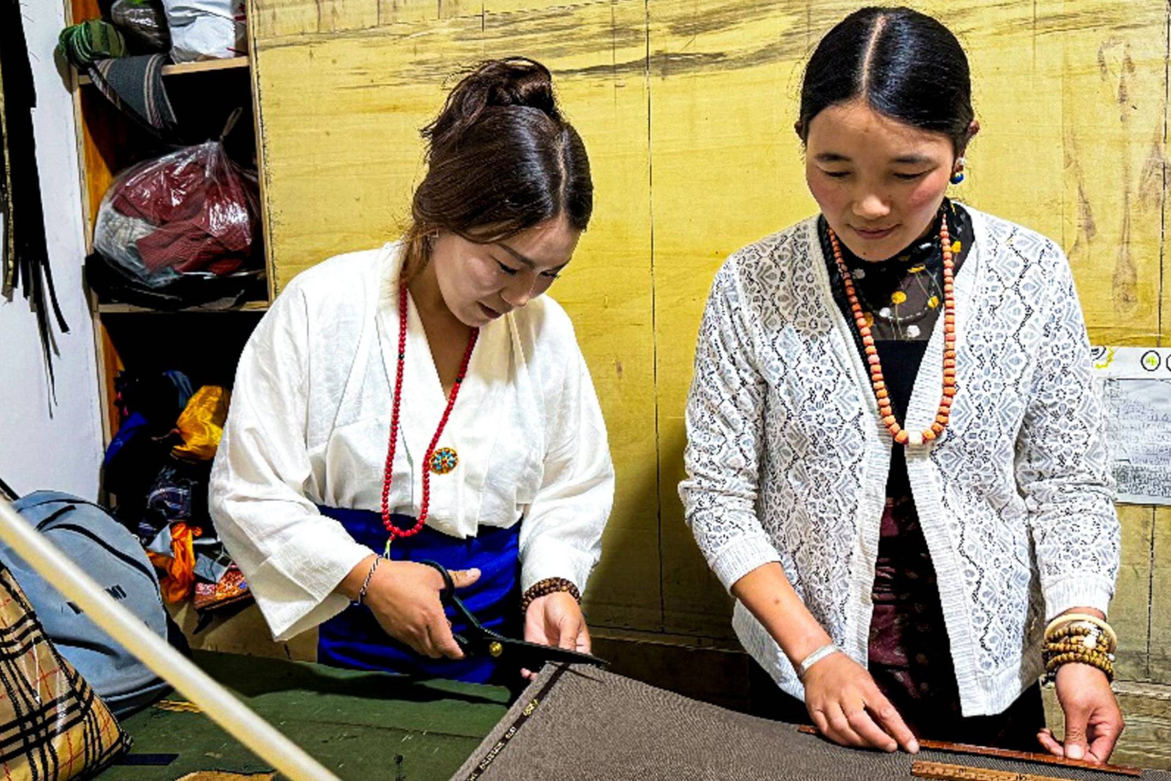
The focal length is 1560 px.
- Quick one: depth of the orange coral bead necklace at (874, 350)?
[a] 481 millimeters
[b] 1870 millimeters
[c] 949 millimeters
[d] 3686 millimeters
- [b] 1870 millimeters
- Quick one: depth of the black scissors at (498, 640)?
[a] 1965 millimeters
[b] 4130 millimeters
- [a] 1965 millimeters
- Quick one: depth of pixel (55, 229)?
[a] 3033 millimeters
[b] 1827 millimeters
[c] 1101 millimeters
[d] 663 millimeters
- [a] 3033 millimeters
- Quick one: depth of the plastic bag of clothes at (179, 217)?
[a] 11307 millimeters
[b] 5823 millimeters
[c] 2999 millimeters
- [c] 2999 millimeters
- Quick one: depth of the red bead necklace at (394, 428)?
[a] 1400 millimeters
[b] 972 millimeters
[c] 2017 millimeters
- [c] 2017 millimeters
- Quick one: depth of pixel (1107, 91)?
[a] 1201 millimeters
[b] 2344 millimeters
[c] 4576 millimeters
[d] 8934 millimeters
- [b] 2344 millimeters
